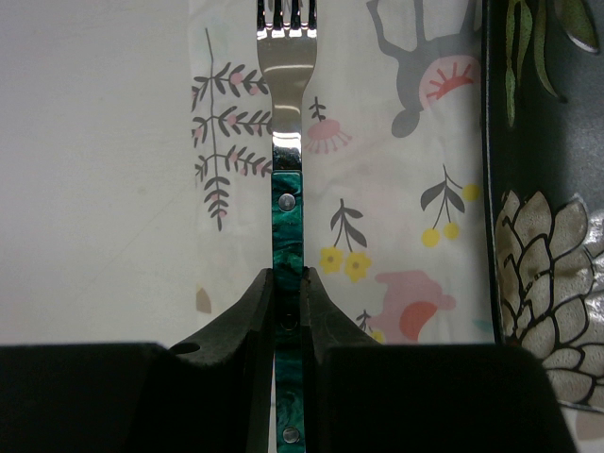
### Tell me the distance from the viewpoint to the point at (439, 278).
6.6 inches

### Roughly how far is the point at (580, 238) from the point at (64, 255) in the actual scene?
12.2 inches

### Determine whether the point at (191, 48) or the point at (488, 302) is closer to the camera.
the point at (488, 302)

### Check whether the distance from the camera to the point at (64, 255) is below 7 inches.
no

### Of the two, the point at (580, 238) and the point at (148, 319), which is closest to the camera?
the point at (580, 238)

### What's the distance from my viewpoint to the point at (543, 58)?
5.6 inches

